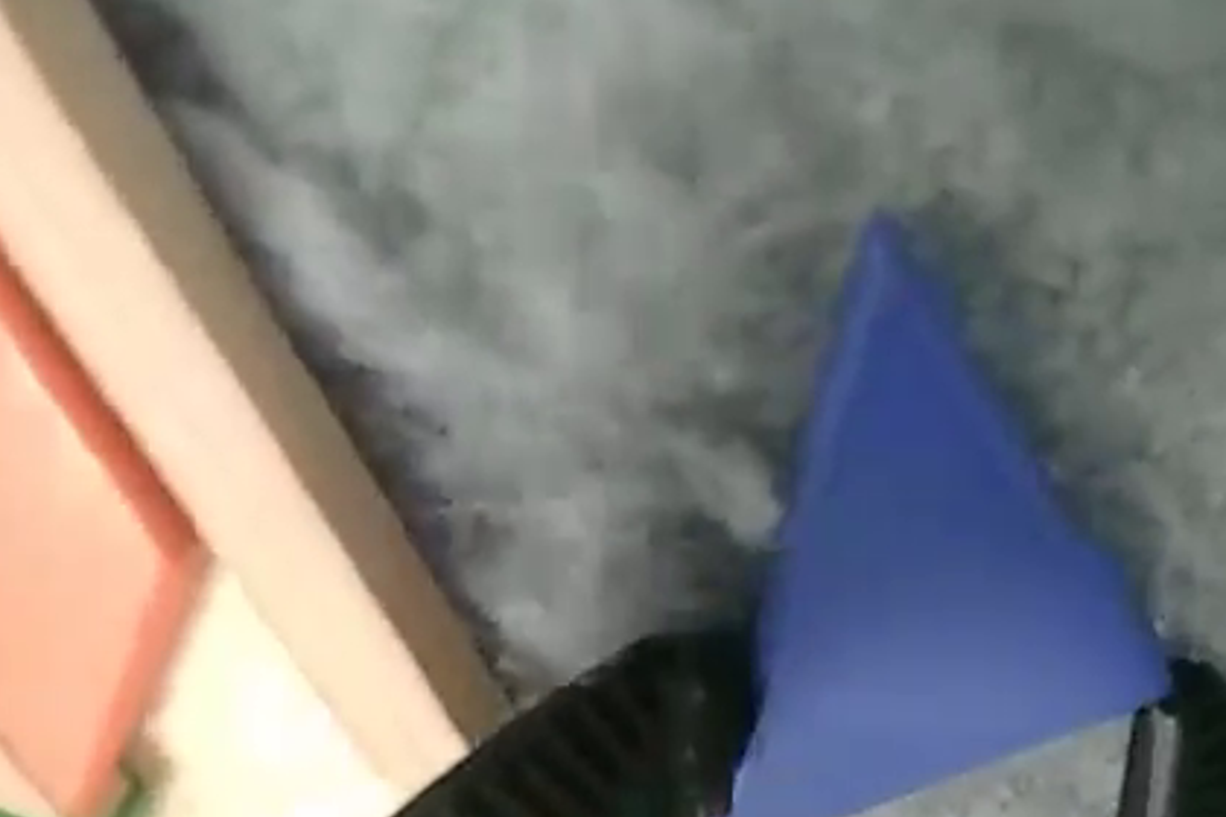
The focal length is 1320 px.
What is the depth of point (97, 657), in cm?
10.6
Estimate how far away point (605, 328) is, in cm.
9.8
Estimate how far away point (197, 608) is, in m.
0.11
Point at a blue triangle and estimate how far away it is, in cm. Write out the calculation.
Position in the image: (950, 628)
Edges: (779, 534), (1147, 626)
Size in pixels = √((1147 − 779)² + (626 − 534)²) = 379 px
True size ≈ 3.1 cm
Distance from the camera = focal length × true size / size in pixels = 1320 × 3.1 / 379 = 10.8 cm
